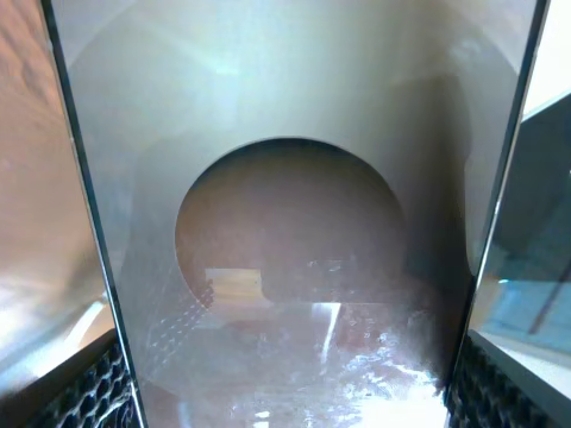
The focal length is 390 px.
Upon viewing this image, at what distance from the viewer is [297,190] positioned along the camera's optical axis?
0.249ft

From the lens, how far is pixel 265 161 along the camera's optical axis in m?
0.07

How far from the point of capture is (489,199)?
76 mm

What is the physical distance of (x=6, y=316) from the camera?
1.419 feet

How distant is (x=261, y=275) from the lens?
8.2cm

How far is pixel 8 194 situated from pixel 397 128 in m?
0.34

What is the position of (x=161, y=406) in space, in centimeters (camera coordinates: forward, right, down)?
(9.3, -3.0, 4.6)

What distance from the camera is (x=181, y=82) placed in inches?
2.69

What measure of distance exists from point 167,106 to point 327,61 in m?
0.03

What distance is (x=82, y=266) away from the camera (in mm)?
523

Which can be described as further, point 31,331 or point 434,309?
point 31,331

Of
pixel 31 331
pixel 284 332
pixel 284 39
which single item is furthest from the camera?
pixel 31 331

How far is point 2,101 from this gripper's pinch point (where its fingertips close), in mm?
264

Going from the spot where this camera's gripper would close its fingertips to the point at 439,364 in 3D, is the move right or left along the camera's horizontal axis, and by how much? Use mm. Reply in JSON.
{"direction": "right", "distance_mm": 35}

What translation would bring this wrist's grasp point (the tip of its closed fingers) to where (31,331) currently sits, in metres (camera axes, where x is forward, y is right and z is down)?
(0.414, -0.334, 0.120)

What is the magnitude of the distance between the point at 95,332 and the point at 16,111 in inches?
24.82

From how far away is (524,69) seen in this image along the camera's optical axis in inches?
2.59

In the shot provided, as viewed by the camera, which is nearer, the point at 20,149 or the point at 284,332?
the point at 284,332

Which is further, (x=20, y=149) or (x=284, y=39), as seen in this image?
(x=20, y=149)

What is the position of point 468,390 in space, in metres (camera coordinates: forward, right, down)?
(0.089, 0.043, 0.041)

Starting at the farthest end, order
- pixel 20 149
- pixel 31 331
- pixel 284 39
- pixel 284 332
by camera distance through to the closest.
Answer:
pixel 31 331
pixel 20 149
pixel 284 332
pixel 284 39

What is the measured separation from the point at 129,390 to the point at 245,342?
31mm

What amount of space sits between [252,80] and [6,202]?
33.1 centimetres

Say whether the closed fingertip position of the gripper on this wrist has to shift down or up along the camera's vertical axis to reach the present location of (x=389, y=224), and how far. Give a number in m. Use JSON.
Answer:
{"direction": "up", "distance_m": 0.032}

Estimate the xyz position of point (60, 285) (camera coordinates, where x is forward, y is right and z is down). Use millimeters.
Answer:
(502, -290, 93)

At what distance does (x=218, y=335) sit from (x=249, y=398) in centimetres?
2.0

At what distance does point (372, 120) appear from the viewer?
71mm
